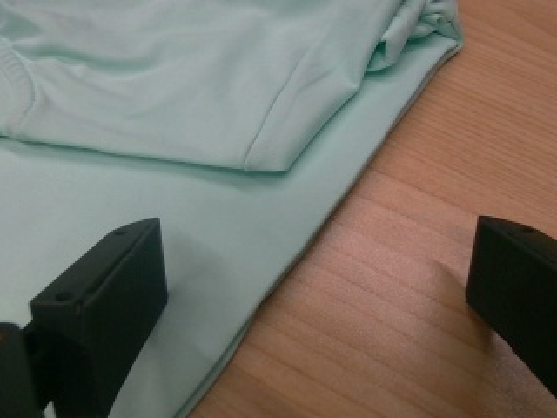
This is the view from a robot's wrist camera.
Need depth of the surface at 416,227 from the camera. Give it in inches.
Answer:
4.4 inches.
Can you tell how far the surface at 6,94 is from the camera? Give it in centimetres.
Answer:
13.9 centimetres.
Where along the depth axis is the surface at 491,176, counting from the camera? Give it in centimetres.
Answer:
12.0 centimetres.
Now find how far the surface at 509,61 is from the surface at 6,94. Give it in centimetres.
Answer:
19.0 centimetres.
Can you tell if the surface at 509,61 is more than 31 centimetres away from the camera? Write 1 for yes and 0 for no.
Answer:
0
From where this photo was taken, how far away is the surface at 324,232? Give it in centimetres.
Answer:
11.1 centimetres.
